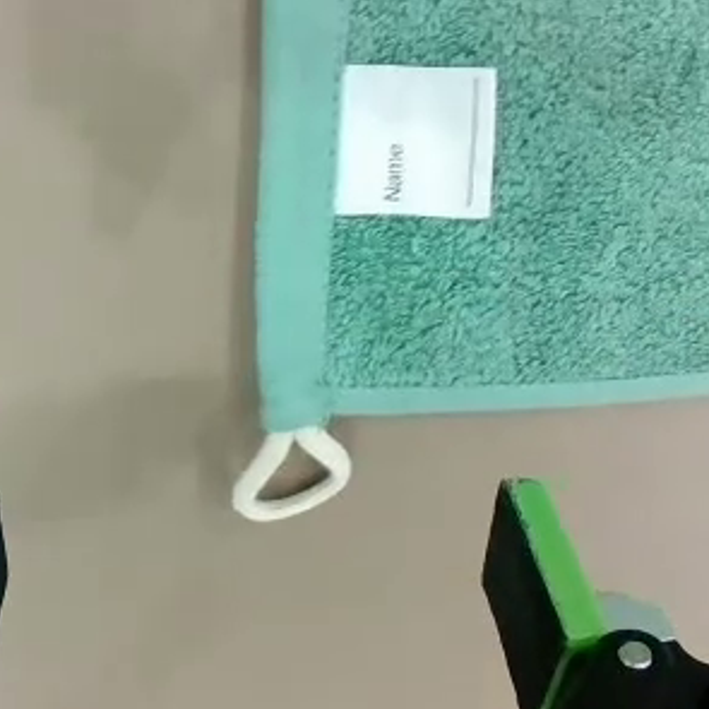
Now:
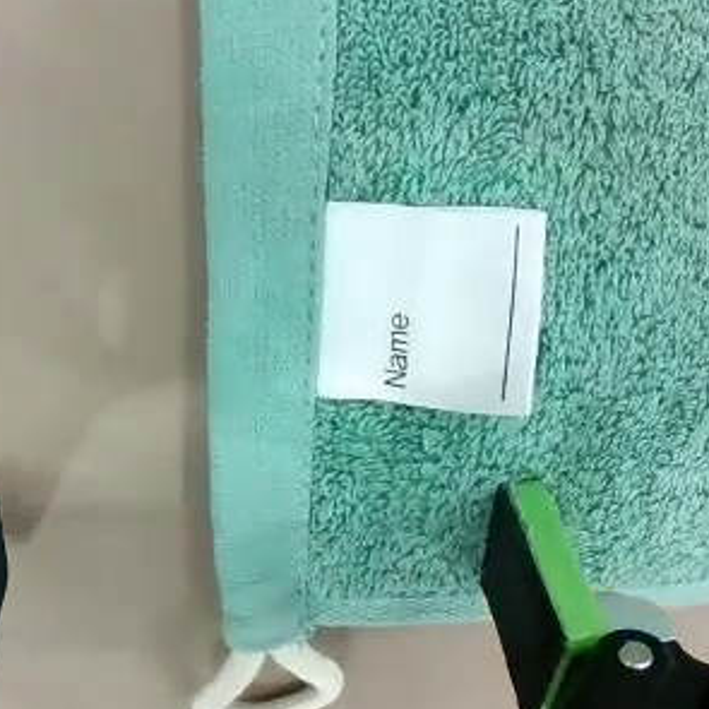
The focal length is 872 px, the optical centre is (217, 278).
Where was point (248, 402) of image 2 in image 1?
[288, 214]
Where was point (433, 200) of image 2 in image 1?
[418, 63]
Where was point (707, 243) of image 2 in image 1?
[606, 101]
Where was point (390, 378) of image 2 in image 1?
[388, 194]
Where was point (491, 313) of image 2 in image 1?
[458, 146]
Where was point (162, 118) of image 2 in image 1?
[233, 4]
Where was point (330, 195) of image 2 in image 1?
[348, 60]
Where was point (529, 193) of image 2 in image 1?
[482, 60]
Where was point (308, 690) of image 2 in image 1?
[326, 479]
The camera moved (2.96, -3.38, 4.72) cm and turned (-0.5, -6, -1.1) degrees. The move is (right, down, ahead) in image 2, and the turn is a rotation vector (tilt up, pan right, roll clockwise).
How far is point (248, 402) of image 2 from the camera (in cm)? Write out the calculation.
In image 1: (288, 214)
Lens distortion: small
Corrected for the turn = (288, 214) rotated by (0.5, 6, 1.1) degrees = (382, 208)
Shift in y = 208 - 402 = -194 px
Pixels from centre = 208 - 278 = -70 px
Depth = (focal length · move down - pixels from centre · move ahead) / shift = (872 · (-3.38) - (-70) · 4.72) / (-194) = (-2947.36 - (-330.4)) / (-194) = -2616.96 / (-194) = 13.5 cm
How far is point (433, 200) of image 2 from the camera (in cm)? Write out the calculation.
In image 1: (418, 63)
Lens distortion: too large to triangulate
Depth ≈ 12.1 cm
